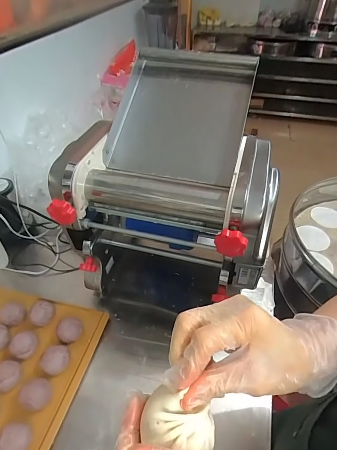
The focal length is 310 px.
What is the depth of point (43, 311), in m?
0.658
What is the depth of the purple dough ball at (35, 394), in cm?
55.1
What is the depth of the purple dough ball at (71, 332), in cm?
64.5
